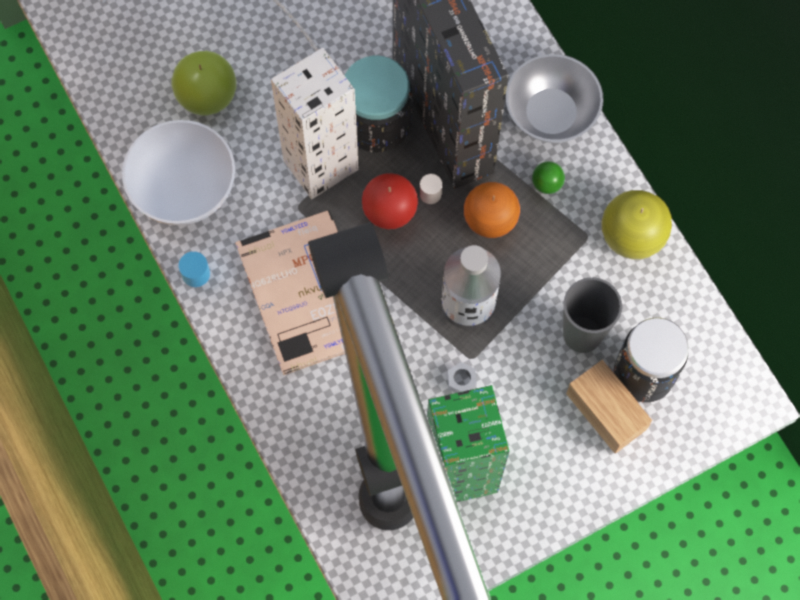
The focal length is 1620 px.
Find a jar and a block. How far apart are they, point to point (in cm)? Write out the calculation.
Jar: pixel (380, 102), depth ≈ 189.3 cm
Block: pixel (608, 406), depth ≈ 183.5 cm
Difference across the image ≈ 43.7 cm
Depth difference = 189.3 − 183.5 = 5.8 cm
Straight-line distance = √(difference across the image² + depth difference²) = √(43.7² + 5.8²) = 44.1 cm
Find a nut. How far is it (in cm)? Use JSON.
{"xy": [458, 370], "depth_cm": 188.0}
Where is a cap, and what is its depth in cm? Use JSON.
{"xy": [430, 189], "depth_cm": 193.6}
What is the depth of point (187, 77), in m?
1.94
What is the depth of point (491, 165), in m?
1.95
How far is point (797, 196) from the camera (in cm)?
218.4
